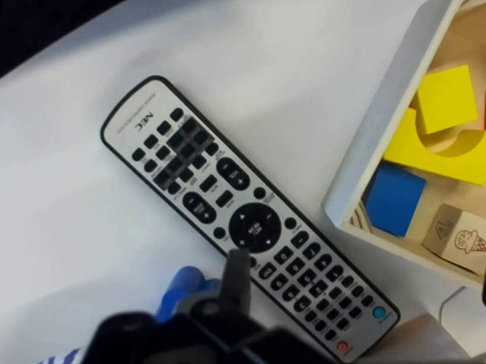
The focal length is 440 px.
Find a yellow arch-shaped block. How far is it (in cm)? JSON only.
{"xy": [444, 160], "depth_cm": 24.0}
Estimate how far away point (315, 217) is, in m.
0.27
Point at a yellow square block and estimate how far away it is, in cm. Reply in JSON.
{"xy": [446, 97], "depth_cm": 23.3}
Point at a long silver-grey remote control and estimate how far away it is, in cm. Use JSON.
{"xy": [251, 223], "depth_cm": 24.3}
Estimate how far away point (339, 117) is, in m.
0.26
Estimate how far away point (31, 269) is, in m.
0.27
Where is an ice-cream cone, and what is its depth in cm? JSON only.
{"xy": [462, 238], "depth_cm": 24.9}
